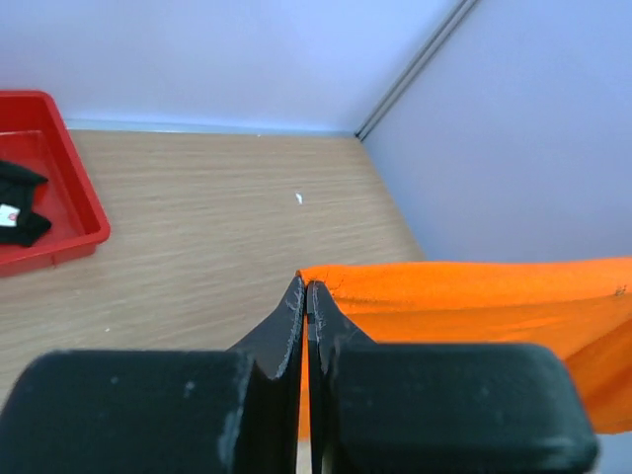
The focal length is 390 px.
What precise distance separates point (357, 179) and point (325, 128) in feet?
0.60

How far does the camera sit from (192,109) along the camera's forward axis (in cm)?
81.8

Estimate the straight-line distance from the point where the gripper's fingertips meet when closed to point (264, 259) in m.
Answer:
0.61

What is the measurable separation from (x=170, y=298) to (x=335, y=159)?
0.57m

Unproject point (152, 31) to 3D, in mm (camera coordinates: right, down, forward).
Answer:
(-273, -345, 637)

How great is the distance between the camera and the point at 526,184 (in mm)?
822

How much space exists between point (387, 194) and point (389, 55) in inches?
13.54

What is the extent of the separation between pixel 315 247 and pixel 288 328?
0.74 meters

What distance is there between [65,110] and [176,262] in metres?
0.35

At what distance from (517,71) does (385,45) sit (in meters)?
0.29

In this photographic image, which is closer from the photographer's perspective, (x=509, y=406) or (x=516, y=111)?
(x=509, y=406)

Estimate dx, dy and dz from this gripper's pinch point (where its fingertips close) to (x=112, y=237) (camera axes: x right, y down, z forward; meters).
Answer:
(-0.332, -0.021, 0.482)

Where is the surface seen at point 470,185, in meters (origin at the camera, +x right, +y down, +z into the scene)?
(0.367, -0.129, 0.923)

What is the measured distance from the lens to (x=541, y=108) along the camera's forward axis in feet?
2.56

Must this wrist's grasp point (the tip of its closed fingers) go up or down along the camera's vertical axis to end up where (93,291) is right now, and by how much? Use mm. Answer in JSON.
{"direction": "down", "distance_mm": 61}

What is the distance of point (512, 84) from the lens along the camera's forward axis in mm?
821

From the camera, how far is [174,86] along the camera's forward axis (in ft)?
2.46

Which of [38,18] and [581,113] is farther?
[581,113]

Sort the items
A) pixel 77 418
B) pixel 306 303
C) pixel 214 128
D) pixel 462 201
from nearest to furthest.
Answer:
pixel 77 418 → pixel 306 303 → pixel 214 128 → pixel 462 201

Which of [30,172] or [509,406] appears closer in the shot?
[509,406]

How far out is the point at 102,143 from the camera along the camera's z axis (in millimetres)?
710

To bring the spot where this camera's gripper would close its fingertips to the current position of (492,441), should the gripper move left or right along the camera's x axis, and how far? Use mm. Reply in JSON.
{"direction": "right", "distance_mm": 17}

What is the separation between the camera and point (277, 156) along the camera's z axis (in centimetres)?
92.0

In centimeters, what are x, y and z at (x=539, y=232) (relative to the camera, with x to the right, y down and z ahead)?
(47.0, -1.4, 81.2)

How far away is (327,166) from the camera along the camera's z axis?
99.1 centimetres

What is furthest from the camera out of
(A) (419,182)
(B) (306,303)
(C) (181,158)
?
(A) (419,182)

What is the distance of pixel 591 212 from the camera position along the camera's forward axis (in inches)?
28.97
